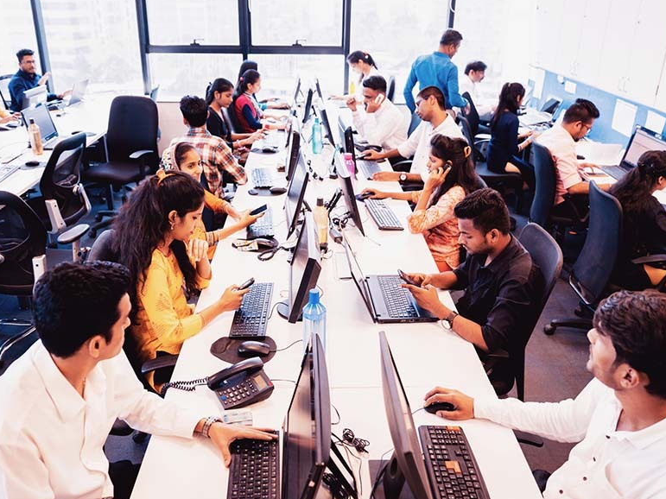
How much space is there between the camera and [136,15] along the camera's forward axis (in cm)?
660

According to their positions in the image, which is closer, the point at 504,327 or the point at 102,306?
the point at 102,306

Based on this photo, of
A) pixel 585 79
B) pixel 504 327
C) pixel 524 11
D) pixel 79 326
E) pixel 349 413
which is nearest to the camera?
pixel 79 326

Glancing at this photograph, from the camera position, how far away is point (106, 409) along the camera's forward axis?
160 centimetres

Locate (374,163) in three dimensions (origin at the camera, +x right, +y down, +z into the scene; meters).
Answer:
(0.35, -0.72, 4.63)

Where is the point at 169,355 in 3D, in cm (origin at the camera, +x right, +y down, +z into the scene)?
(-63, 41, 210)

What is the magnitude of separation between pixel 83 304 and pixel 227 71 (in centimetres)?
617

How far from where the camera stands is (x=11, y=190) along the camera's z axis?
371 centimetres

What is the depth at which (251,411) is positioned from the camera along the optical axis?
1.78 metres

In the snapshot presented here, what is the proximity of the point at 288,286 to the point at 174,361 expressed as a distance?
2.22 ft

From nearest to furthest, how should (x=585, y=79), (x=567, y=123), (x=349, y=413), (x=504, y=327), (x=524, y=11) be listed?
(x=349, y=413), (x=504, y=327), (x=567, y=123), (x=585, y=79), (x=524, y=11)

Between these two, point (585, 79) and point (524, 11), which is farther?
point (524, 11)

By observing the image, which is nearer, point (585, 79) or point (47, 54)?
point (585, 79)

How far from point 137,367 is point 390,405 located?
1239mm

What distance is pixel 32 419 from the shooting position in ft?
4.28

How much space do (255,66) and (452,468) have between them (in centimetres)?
561

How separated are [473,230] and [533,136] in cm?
340

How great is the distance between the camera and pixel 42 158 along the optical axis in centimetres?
441

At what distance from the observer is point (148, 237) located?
2.12 m

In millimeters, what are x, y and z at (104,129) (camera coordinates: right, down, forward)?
(-2317, -1219, 5501)

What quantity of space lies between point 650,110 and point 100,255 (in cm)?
412

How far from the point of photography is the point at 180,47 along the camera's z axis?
6.79 m

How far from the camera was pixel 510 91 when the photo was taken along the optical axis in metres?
4.79
